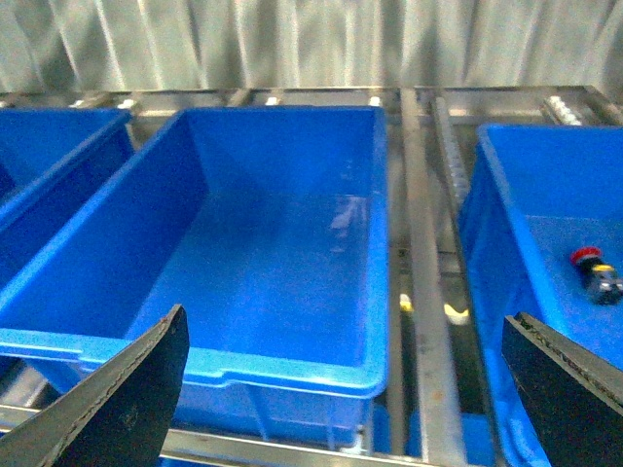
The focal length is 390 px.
Between the point at <303, 283> and the point at <428, 308>, the lens is nearest to the point at <428, 308>.
Comparing how far the point at <214, 242> and the point at <52, 413> are from the camera, the farther is the point at <214, 242>.
Between the point at <419, 216> and the point at <210, 376>, the object deeper in the scene is the point at <419, 216>.
In this image, the depth of the point at <108, 214> is roughly 48.2 centimetres.
Going straight from the point at <303, 283> to the point at <52, 413> covers 52.2 centimetres.
The direct distance between the point at <214, 242> and the point at <419, 216> works out to 34.5 centimetres.
